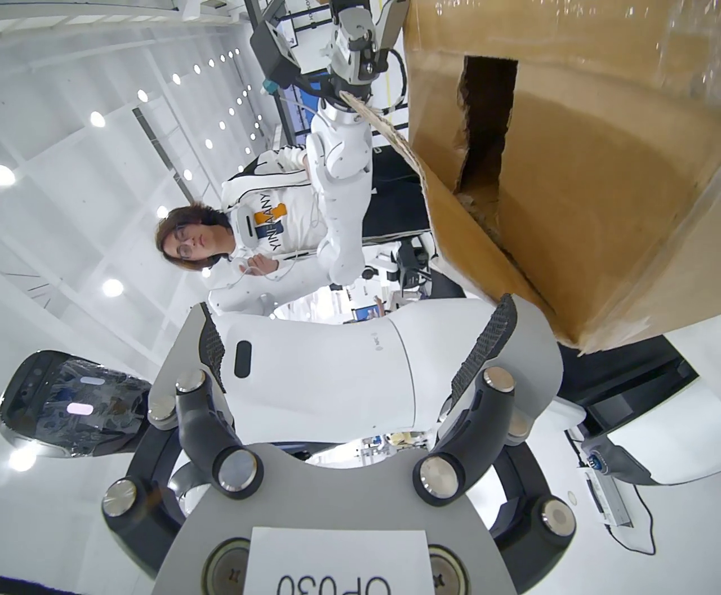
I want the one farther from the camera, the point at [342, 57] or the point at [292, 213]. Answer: The point at [292, 213]
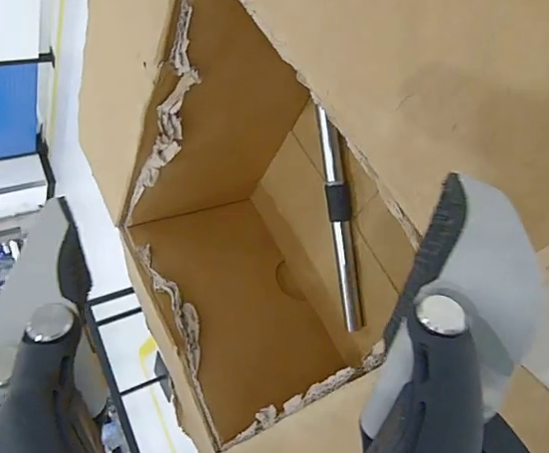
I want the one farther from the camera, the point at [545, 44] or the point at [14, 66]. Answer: The point at [14, 66]
